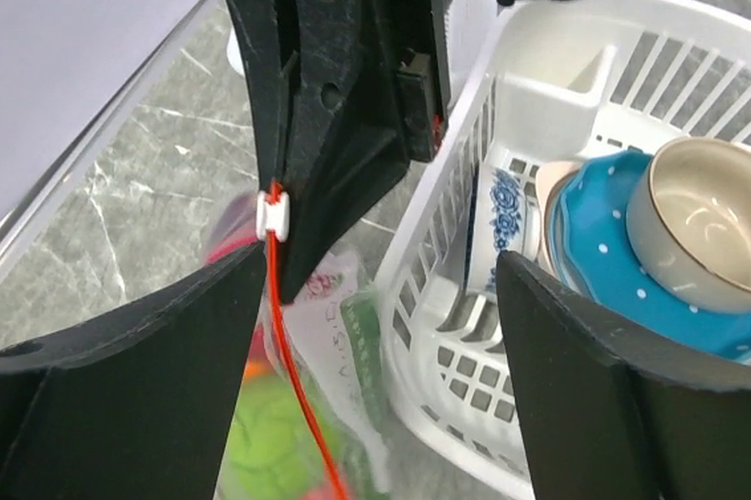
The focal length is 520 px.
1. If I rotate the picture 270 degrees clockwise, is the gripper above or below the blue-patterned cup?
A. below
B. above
A.
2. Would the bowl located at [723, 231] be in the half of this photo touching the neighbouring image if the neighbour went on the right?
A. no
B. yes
B.
